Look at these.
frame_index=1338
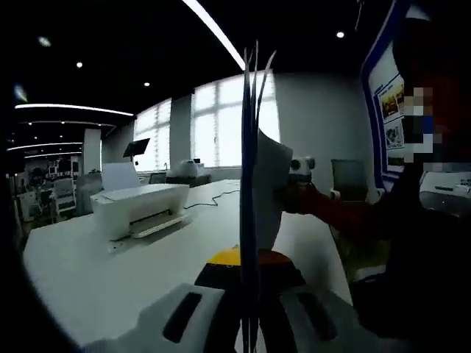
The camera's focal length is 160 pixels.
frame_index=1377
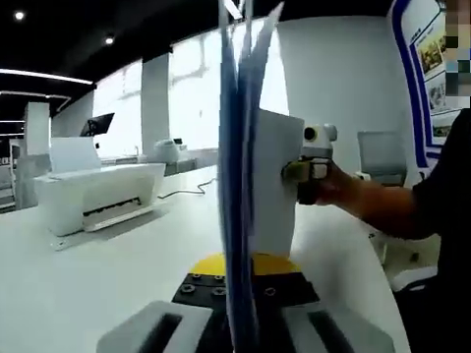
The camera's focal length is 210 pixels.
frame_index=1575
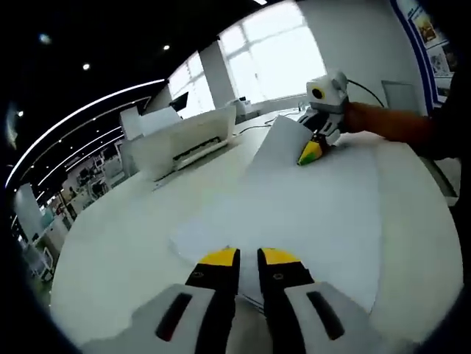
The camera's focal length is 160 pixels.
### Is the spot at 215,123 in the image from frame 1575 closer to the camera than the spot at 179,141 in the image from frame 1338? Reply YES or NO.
YES

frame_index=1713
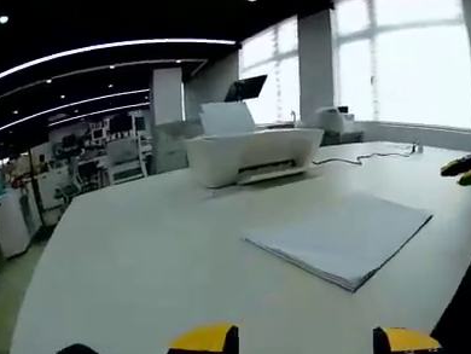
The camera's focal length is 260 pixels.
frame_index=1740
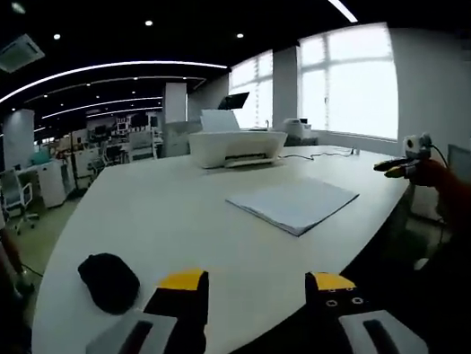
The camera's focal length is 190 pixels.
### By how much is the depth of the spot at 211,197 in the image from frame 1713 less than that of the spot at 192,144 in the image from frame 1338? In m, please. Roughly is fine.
2.3

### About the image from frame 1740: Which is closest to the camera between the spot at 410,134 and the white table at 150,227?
white table at 150,227

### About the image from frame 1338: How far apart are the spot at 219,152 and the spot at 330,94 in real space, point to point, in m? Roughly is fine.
2.2

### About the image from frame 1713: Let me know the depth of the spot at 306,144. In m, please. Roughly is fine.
0.8

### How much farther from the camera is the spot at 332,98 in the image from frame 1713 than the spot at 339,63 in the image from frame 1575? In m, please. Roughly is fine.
1.6

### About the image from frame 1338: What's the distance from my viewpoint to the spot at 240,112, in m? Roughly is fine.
2.6

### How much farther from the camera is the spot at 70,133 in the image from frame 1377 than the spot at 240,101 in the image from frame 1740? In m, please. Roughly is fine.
1.2

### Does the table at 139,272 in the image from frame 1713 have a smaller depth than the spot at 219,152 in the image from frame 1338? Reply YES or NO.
YES

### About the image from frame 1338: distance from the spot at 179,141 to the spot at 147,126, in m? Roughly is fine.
1.5

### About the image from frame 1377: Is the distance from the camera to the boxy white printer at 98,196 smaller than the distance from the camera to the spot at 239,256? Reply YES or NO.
NO

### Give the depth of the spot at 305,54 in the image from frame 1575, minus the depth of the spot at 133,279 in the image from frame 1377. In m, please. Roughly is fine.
1.4

